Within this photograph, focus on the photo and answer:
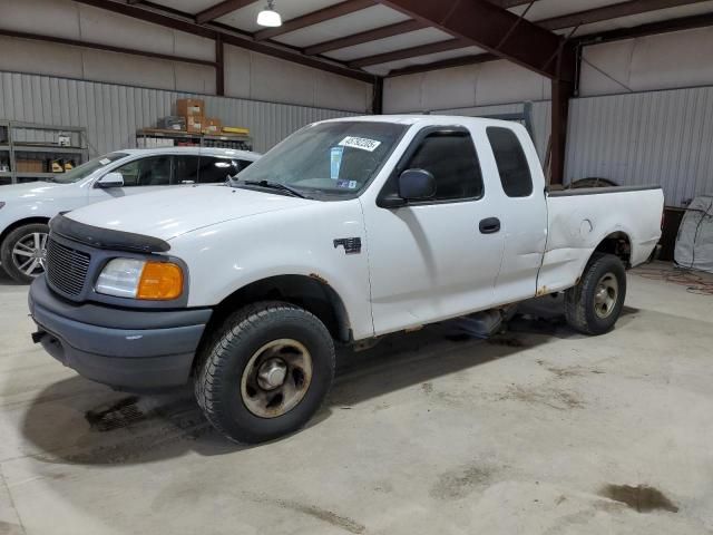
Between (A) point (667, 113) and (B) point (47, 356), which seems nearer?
(B) point (47, 356)

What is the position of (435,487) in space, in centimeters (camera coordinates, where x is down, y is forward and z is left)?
(106, 275, -38)

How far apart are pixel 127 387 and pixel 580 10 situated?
32.8 ft

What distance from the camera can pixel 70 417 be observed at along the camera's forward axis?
11.1 feet

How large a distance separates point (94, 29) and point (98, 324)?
1095 centimetres

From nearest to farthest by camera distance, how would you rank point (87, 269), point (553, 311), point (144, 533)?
1. point (144, 533)
2. point (87, 269)
3. point (553, 311)

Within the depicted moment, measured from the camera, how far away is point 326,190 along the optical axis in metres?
3.45

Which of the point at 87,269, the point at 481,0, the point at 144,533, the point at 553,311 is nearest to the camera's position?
the point at 144,533

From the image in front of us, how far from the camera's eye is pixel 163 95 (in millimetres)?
12500

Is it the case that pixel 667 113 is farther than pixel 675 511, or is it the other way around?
pixel 667 113

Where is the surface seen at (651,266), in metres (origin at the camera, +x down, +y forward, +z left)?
(-0.01, 9.69, -4.98)

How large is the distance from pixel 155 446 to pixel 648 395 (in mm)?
3217

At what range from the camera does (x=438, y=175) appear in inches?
146

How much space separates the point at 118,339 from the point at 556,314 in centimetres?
456

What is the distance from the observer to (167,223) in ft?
9.39

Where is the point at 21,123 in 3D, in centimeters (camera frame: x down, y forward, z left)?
(-260, 1032, 603)

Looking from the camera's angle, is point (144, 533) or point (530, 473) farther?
point (530, 473)

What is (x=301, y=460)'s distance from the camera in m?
2.96

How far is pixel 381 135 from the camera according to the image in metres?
3.68

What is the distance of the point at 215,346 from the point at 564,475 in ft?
6.13

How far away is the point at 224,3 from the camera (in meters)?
11.3

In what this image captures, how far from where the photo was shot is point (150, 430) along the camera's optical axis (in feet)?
10.7

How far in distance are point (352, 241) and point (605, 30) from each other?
10.1 meters
